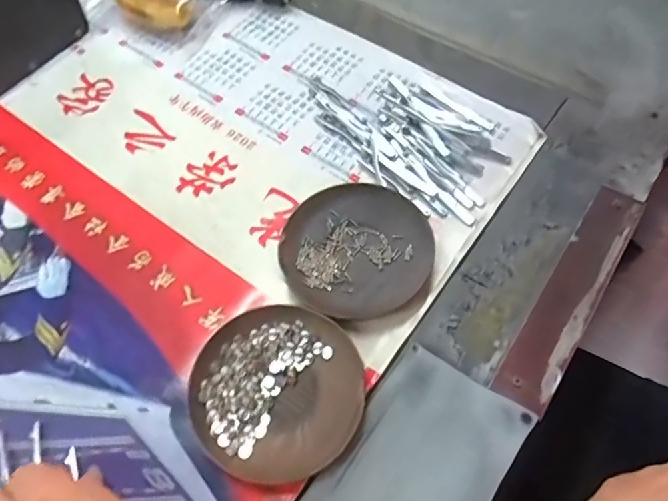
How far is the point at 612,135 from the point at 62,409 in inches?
19.61

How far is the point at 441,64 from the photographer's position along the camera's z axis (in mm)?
489

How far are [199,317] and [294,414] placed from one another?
0.106m

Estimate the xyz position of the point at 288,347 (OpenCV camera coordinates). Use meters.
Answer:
(-0.032, 0.069, 0.352)

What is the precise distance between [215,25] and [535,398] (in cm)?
47.3

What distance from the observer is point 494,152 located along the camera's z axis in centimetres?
43.5

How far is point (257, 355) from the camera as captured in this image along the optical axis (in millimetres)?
349

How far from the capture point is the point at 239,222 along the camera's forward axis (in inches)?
16.39

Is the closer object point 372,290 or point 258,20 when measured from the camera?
point 372,290

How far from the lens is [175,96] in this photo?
0.487m

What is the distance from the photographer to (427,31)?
525mm

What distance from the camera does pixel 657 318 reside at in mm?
960

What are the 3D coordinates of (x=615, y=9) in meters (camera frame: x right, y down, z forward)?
(0.278, -0.239, 0.492)

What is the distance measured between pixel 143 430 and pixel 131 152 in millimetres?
252

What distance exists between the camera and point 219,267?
1.301 ft

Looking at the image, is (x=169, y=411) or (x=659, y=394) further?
(x=659, y=394)

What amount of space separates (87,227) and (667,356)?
3.387 feet

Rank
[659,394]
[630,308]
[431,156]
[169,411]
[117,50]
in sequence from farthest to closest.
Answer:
[630,308], [117,50], [659,394], [431,156], [169,411]

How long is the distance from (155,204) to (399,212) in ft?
0.684

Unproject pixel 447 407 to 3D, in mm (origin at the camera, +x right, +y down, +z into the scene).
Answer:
(75, 105, 331)

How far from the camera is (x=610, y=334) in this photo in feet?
3.205

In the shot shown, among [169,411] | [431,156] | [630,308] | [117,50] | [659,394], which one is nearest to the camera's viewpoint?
[169,411]

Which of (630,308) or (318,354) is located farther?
(630,308)
